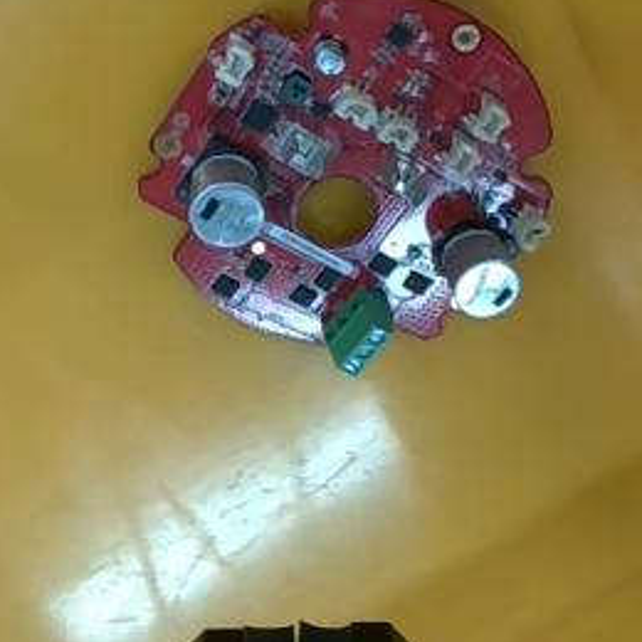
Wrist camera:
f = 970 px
<question>Would the right arm have the shorter reach to the circuit board @ (438, 119), if arms stood at the photo's left and right edges?
A) yes B) no</question>
<answer>A</answer>
<question>Does the silver capacitor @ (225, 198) need a bigger clear spot on the shelf than the circuit board @ (438, 119) before the robot sets it down?
A) yes B) no</question>
<answer>B</answer>
